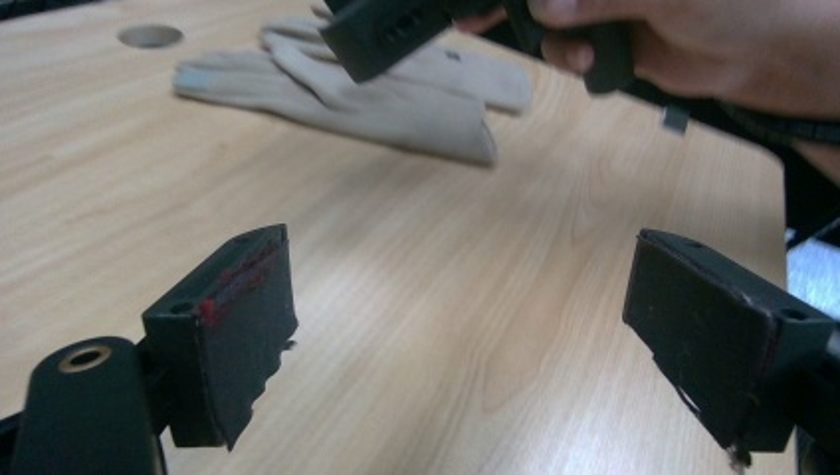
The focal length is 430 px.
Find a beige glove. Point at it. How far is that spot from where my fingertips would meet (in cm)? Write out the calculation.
Where the fingertips would meet: pixel (456, 266), depth ≈ 11.4 cm
Beige glove: pixel (397, 113), depth ≈ 32.9 cm
Forward = object depth − fingertip depth = 32.9 − 11.4 = 21.5 cm
Right of the fingertips ≈ -2.7 cm
Down from the fingertips ≈ -10.3 cm
Straight-line distance = √(forward² + right² + down²) = √(21.5² + (-2.7)² + (-10.3)²) = 24.0 cm
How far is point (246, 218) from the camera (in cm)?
24.0
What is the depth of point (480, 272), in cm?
23.8
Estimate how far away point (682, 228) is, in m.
0.291
